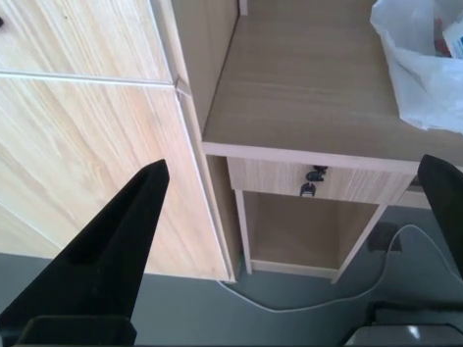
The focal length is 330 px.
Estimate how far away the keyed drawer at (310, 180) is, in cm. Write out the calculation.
Physical size ≈ 27.4 cm
Edges: (229, 173), (405, 190)
Size in pixels = √((405 − 229)² + (190 − 173)²) = 177 px
Distance from the camera = focal length × physical size ÷ size in pixels = 330 × 27.4 ÷ 177 = 51.1 cm
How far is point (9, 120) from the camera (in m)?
0.43
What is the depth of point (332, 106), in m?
0.48
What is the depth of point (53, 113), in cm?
40.5
